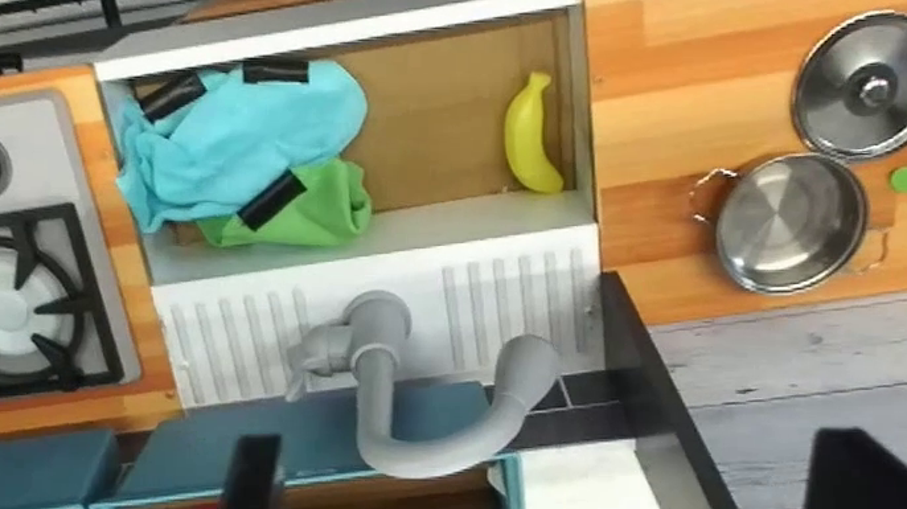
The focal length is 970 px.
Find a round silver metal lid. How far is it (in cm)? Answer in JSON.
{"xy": [870, 86], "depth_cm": 63.0}
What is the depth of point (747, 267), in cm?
68.2
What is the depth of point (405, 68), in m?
0.730
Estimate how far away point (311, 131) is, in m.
0.720
